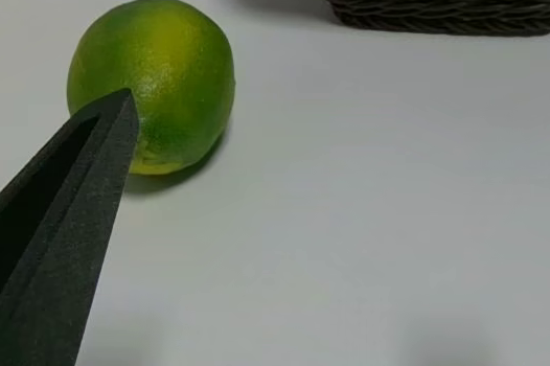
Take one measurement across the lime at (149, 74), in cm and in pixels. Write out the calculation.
True size ≈ 6.7 cm
Edge pixels: (94, 21), (219, 142)
Apparent size = √((219 - 94)² + (142 - 21)²) = 174 px
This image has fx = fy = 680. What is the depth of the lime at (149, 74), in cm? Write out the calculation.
Depth = focal length · true size / apparent size = 680 · 6.7 / 174 = 26.2 cm
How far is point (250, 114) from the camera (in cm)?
32.0
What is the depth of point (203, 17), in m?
0.28
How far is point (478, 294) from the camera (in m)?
0.24
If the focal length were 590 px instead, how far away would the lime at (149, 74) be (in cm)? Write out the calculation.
Depth = focal length · true size / apparent size = 590 · 6.7 / 174 = 22.7 cm
